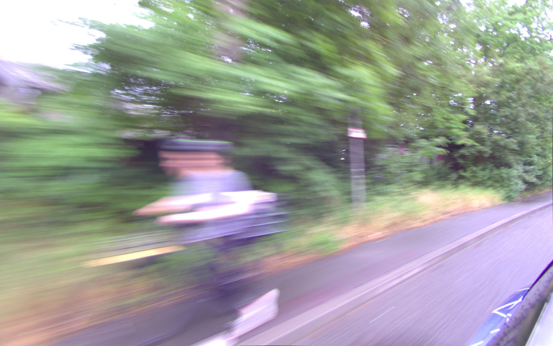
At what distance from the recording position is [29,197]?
4.49 m

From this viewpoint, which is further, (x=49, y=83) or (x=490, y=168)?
(x=490, y=168)

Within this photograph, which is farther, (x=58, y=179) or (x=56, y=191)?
(x=58, y=179)

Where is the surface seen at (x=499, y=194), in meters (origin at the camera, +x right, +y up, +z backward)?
(9.49, -1.01, -11.97)

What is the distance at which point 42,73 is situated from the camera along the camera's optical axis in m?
4.43

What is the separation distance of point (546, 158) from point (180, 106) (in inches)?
820

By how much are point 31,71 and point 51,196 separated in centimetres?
198

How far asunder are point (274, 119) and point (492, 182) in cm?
1294

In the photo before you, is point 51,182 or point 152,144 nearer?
point 51,182

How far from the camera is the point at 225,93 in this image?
3536mm

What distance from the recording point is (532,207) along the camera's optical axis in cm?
1005

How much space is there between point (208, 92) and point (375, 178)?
771cm

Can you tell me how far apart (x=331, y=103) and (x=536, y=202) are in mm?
12007

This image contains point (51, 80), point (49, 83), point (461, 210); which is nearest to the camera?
point (51, 80)

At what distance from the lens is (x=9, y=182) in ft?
13.8

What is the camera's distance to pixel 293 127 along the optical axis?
4.90m

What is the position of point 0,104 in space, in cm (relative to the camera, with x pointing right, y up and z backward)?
(-761, 176, -800)

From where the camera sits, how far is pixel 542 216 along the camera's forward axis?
29.8ft

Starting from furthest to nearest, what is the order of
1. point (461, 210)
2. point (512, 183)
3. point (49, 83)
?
point (512, 183) → point (461, 210) → point (49, 83)

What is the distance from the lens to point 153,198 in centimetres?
432

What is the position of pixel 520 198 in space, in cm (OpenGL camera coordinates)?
(1107, -124, -1275)

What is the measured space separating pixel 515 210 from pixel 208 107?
10.8 m

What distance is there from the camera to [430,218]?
7687 millimetres
